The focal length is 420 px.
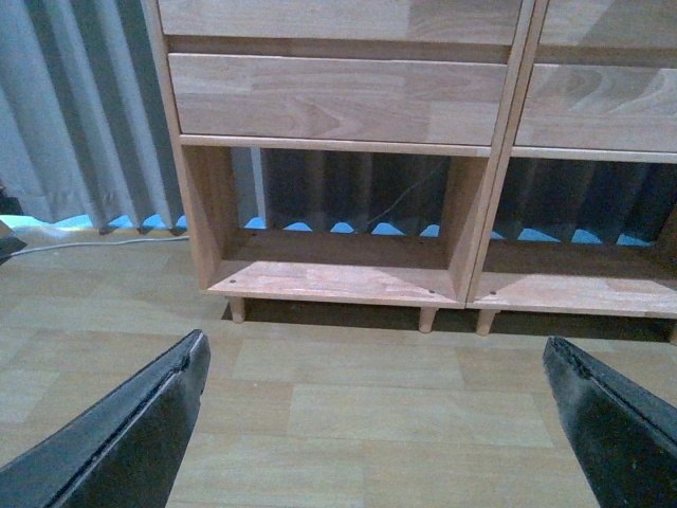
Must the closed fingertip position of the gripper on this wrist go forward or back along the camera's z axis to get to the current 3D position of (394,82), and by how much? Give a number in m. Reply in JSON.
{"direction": "forward", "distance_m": 0.549}

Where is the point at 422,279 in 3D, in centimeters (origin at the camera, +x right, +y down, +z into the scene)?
(18.7, 4.5, 93.9)

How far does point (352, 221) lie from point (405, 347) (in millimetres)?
336

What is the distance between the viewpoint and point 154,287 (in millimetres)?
1040

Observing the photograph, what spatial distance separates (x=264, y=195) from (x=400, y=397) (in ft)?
1.836

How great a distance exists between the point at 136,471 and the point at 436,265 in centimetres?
93.7

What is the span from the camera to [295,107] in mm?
682

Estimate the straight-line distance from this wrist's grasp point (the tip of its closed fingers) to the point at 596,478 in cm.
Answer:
5.2

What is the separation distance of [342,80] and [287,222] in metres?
0.466

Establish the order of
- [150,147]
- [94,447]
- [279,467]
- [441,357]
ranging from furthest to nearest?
[150,147] → [441,357] → [279,467] → [94,447]

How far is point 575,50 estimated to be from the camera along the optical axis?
626mm

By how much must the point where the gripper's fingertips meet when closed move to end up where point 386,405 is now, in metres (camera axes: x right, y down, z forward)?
(0.082, 0.252, 0.687)

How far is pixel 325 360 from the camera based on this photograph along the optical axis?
875 millimetres

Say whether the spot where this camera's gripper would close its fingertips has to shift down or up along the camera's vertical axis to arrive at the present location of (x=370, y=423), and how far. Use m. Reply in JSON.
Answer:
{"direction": "down", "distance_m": 0.273}

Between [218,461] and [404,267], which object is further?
[404,267]

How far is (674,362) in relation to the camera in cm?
87.4

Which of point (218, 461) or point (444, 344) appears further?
point (444, 344)

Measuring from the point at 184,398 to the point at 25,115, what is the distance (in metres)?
1.272

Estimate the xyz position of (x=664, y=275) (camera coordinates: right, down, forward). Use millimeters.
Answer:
(761, 37, 975)

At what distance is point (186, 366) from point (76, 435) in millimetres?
24

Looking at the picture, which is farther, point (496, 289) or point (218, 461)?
point (496, 289)

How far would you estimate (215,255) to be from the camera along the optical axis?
0.956 m

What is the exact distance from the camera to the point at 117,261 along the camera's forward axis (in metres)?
1.122

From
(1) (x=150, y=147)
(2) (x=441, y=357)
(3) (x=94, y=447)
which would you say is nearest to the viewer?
(3) (x=94, y=447)

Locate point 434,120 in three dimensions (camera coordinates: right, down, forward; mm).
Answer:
(155, -226, 681)

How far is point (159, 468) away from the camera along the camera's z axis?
0.263 ft

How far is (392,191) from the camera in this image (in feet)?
3.335
